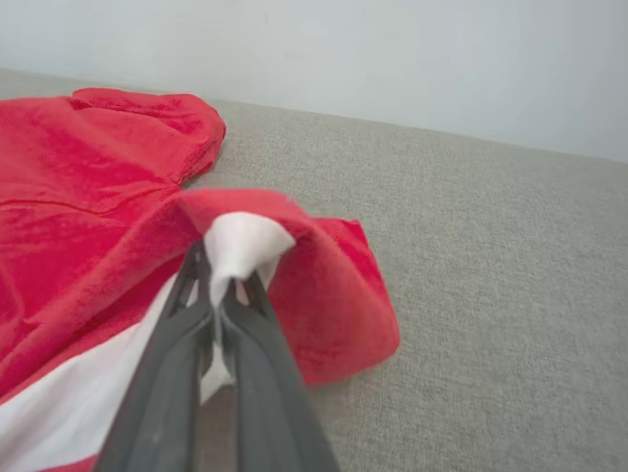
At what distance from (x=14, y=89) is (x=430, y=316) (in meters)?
0.388

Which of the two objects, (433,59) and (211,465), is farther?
(433,59)

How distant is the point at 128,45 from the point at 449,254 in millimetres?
480

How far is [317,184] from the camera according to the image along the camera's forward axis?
0.275m

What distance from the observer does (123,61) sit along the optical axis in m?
0.515

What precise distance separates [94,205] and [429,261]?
178mm

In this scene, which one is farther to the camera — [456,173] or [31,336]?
[456,173]

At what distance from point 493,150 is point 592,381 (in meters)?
0.215

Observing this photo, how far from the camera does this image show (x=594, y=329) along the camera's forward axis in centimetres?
22.5

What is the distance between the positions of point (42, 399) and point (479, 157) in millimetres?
332

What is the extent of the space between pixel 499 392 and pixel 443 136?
242 mm

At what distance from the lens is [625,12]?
42.8cm

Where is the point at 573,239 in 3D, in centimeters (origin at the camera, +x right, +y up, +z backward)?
(15.0, -0.1, -27.6)

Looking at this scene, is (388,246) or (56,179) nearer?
(56,179)

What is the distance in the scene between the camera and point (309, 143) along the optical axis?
322mm

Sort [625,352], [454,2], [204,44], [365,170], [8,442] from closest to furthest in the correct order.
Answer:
[8,442], [625,352], [365,170], [454,2], [204,44]

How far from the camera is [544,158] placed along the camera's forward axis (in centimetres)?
37.0

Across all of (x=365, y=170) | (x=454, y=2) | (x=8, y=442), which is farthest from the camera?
(x=454, y=2)

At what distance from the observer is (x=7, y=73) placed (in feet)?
1.204

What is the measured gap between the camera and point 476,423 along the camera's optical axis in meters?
0.179

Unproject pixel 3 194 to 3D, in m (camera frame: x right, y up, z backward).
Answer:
(-0.146, 0.019, -0.173)

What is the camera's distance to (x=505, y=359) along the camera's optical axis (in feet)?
0.663

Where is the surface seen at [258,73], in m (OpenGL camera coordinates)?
(-0.068, 0.202, -0.507)
